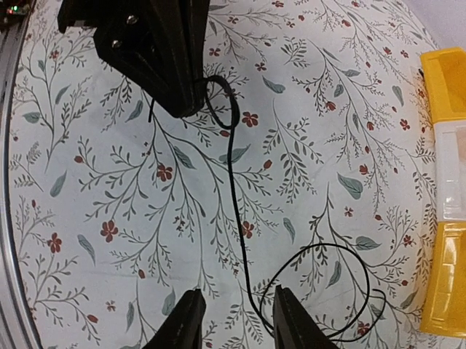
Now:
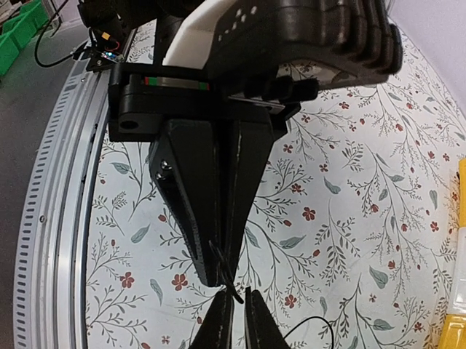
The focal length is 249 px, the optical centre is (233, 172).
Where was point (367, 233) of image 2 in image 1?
[327, 135]
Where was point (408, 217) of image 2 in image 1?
[372, 115]
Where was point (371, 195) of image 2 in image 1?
[324, 92]
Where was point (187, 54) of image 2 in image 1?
out of view
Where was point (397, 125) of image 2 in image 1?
[343, 21]
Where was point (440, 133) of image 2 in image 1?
[393, 30]
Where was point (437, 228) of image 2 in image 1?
[408, 126]
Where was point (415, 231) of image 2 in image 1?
[384, 130]
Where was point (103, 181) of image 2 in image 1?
[15, 138]
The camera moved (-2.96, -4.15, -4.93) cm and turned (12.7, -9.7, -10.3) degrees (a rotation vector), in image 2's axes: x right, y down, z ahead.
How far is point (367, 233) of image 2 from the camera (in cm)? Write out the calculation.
Match in image 1: (327, 135)
Lens distortion: too large to triangulate
Depth by eye ≈ 27.1 cm
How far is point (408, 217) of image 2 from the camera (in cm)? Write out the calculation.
Match in image 1: (372, 115)
Lens distortion: too large to triangulate
Depth by eye ≈ 27.8 cm
